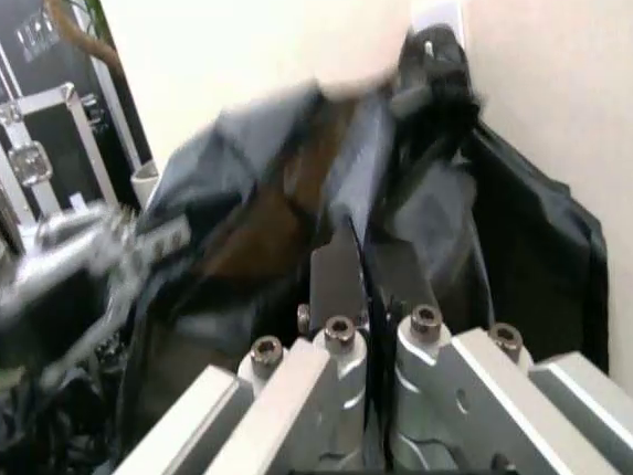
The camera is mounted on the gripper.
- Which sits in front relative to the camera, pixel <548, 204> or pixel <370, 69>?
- Pixel <548, 204>
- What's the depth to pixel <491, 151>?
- 359mm
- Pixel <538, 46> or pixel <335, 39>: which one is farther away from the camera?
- Pixel <335, 39>
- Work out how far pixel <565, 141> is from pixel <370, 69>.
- 218mm
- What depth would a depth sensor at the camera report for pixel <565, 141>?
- 355mm
